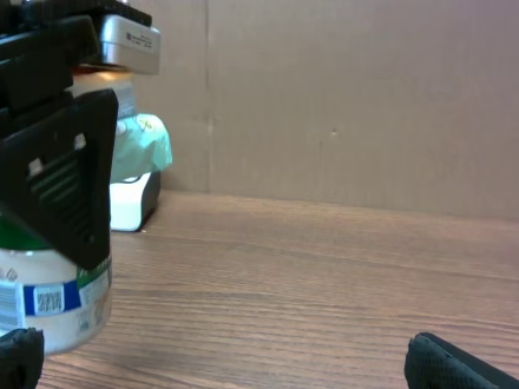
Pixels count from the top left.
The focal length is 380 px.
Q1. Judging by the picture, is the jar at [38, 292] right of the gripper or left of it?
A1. left

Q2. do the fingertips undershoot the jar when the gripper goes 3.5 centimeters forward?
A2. yep

